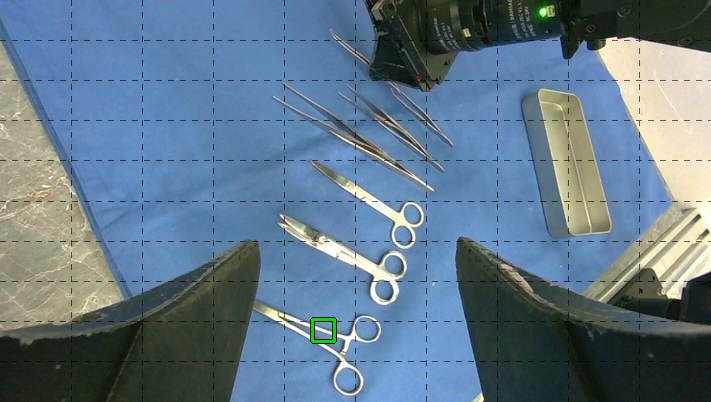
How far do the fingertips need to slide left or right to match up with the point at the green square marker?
left 32 millimetres

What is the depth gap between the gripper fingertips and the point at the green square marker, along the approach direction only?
35 millimetres

